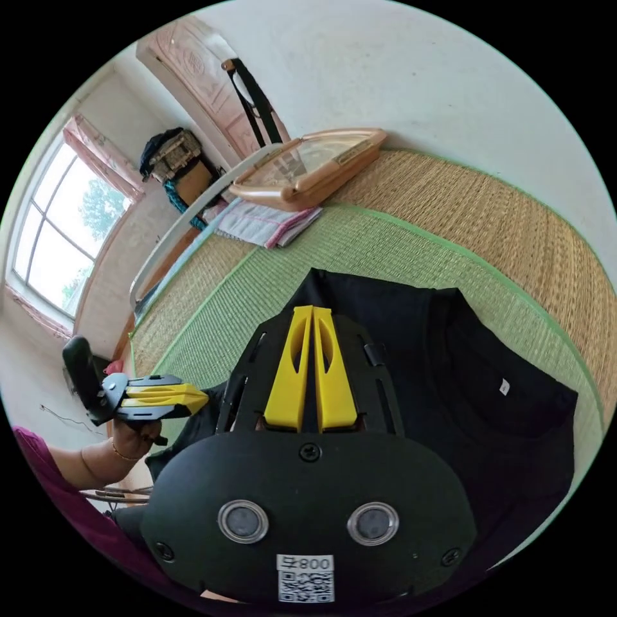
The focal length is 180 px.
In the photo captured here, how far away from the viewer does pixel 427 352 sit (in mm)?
177

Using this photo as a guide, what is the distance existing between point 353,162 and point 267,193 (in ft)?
0.728

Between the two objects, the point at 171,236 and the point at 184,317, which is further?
the point at 171,236

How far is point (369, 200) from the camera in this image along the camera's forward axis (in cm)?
32.7

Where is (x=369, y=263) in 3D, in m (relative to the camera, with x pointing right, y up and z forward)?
(0.091, 0.079, 0.266)

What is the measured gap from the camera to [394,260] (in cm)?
25.0

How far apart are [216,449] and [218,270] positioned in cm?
47.8

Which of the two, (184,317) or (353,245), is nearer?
(353,245)

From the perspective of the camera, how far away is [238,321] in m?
0.326

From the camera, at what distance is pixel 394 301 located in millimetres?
213

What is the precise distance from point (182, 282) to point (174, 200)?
2.183 metres

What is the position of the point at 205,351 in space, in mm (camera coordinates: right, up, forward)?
(-216, -77, 332)

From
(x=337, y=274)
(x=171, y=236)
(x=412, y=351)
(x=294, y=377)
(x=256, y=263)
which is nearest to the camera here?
(x=294, y=377)

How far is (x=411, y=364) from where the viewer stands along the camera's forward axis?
0.181 meters

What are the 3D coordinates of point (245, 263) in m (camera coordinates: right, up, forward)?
(-0.152, 0.119, 0.397)

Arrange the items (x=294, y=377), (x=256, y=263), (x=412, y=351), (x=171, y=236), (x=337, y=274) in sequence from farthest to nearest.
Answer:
1. (x=171, y=236)
2. (x=256, y=263)
3. (x=337, y=274)
4. (x=412, y=351)
5. (x=294, y=377)

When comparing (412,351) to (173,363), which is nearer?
(412,351)

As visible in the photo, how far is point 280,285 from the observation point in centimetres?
32.1

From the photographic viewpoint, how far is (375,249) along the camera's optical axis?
270mm

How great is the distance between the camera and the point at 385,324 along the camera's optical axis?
0.686ft

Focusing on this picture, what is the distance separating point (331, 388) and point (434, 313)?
0.593ft

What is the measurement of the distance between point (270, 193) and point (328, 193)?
0.133 meters

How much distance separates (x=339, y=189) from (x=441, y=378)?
1.451ft
